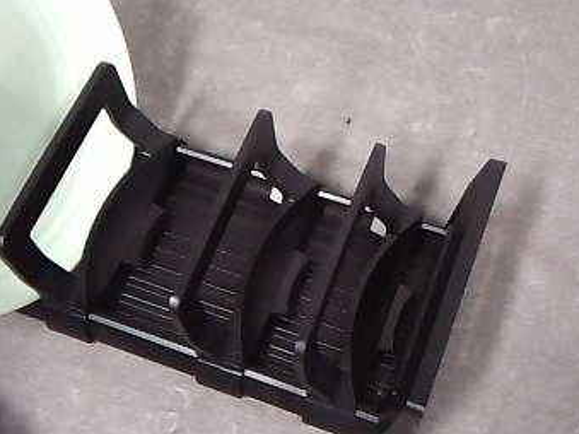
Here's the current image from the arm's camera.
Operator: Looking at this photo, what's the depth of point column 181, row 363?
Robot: 36.2 centimetres
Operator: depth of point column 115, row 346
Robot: 37.4 centimetres
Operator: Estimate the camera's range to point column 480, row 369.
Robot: 36.4 centimetres
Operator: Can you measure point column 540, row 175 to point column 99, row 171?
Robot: 23.0 centimetres
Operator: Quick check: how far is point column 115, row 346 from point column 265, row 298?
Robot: 7.9 centimetres
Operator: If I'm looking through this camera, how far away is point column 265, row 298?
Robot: 36.6 centimetres
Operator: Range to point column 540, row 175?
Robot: 41.6 centimetres
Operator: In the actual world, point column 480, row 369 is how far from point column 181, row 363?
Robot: 14.3 centimetres
